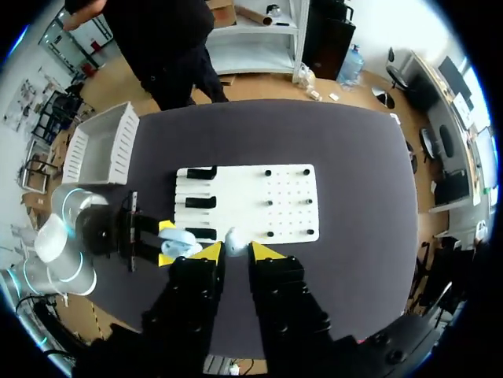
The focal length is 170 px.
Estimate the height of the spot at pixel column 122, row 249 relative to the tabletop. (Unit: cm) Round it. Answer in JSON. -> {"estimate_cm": 14}
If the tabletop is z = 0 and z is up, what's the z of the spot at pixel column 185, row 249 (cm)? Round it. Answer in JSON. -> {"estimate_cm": 14}
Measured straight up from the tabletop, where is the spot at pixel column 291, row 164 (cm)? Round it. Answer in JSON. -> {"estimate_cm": 0}
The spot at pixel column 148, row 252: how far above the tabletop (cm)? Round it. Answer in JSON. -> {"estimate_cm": 13}
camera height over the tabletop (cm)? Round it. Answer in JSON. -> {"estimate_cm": 33}
